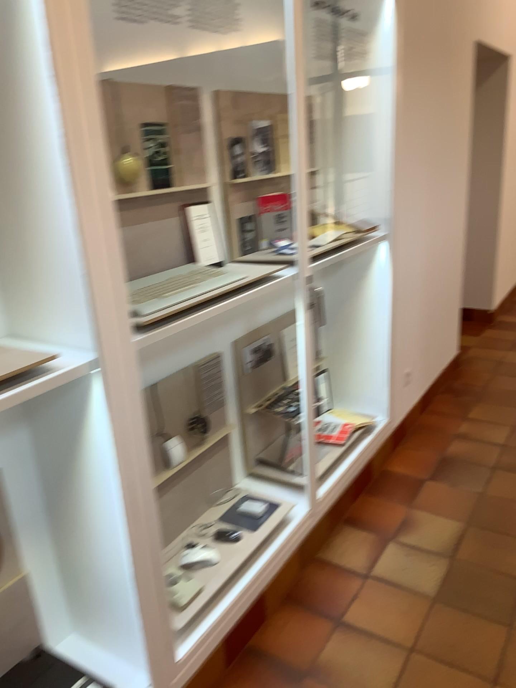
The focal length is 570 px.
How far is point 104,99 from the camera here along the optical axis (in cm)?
161

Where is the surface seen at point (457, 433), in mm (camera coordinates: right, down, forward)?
(1108, 533, 3174)

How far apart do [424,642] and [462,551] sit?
50cm

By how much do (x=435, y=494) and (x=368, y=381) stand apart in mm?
637

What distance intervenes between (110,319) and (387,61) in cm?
189

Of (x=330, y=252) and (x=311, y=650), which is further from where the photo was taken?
(x=330, y=252)

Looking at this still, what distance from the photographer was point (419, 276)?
3.17 meters

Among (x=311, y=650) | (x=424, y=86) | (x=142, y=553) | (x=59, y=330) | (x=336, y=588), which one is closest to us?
(x=59, y=330)

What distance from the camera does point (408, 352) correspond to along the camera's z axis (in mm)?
3240

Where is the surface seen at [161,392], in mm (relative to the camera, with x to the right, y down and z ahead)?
(-336, 197, 2014)

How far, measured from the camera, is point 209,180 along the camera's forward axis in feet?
6.72

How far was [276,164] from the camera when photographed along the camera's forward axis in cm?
227

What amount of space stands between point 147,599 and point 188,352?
688 millimetres

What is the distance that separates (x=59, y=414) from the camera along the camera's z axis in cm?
148

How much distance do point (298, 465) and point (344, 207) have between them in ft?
4.06

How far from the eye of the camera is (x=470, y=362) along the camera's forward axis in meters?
4.16

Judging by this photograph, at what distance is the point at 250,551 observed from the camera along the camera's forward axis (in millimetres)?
2068

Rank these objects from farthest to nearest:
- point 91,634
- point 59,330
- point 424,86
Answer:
point 424,86
point 91,634
point 59,330

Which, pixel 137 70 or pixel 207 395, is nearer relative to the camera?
pixel 137 70

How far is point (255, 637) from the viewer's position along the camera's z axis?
192cm

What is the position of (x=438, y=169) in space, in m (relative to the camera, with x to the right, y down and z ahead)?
(0.95, -0.88, 3.02)

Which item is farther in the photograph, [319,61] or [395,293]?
[395,293]

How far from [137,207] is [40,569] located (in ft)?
3.57
